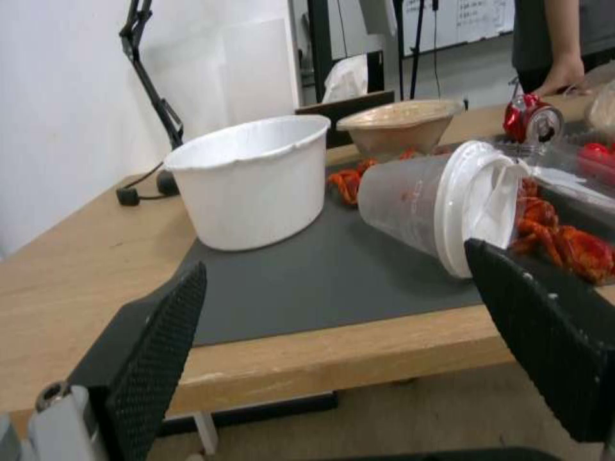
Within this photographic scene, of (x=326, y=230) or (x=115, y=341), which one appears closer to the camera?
(x=115, y=341)

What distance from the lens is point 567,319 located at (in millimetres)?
74

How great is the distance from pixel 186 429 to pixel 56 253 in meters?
0.869

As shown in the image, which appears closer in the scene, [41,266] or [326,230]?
[326,230]

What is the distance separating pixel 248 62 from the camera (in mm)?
719

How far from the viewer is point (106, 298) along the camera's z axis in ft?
1.206

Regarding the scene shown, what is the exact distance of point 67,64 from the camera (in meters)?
0.761

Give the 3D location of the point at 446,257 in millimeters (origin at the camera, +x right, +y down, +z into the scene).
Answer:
(116, 14, 257)

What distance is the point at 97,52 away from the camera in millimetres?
755

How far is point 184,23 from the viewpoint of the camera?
29.09 inches

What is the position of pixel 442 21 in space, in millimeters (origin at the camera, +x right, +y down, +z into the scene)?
(955, -1118, 2153)

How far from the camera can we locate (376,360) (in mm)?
233

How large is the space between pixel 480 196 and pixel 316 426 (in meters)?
0.972

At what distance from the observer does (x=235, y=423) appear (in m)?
1.119

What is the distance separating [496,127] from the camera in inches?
25.58

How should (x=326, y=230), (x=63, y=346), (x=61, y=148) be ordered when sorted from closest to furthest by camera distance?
(x=63, y=346) → (x=326, y=230) → (x=61, y=148)

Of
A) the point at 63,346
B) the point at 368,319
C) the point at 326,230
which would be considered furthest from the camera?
the point at 326,230

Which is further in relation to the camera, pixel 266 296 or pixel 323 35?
pixel 323 35

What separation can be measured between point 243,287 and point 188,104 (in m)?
0.595

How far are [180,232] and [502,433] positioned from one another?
3.446 ft

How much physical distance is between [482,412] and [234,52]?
110.5 centimetres

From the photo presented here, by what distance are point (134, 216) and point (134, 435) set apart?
1.910 feet

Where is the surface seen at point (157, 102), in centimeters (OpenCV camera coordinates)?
(-32.4, -21.6, 67.7)
